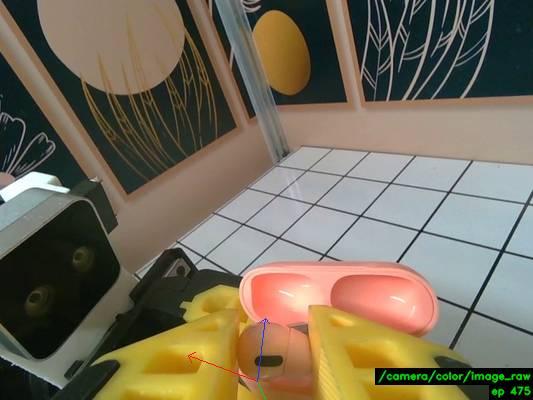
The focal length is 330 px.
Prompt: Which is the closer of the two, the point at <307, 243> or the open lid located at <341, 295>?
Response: the open lid located at <341, 295>

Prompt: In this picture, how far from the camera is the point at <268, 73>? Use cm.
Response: 78.6 centimetres

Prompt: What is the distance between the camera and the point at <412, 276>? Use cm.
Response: 8.7 centimetres

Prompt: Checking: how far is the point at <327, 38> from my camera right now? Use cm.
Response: 62.4 centimetres

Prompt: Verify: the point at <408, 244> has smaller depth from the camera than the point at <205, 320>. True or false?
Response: false

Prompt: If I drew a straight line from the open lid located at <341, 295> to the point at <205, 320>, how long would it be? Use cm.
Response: 4.2 centimetres

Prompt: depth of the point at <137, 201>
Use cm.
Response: 67.9 centimetres

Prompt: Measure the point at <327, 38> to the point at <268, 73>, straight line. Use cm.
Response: 19.8 centimetres

